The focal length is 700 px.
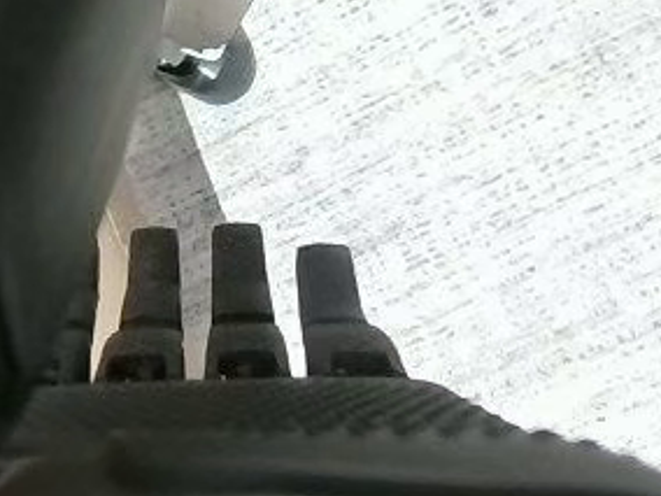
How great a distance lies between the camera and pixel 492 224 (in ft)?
1.841

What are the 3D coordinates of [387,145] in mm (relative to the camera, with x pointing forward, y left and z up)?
(544, -40, 76)

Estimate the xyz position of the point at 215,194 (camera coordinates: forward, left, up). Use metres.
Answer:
(0.531, 0.086, 0.041)

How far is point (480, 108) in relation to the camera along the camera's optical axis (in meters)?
0.551

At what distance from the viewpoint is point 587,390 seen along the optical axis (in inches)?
23.05

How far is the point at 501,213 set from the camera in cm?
56.1

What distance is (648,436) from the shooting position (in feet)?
1.958

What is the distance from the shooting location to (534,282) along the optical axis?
57.0 centimetres

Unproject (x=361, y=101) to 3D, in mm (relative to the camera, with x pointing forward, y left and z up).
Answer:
(538, -22, 109)

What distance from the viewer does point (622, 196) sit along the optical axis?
572 mm

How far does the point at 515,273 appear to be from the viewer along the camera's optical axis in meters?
0.568

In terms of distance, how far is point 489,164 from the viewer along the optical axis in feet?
1.825
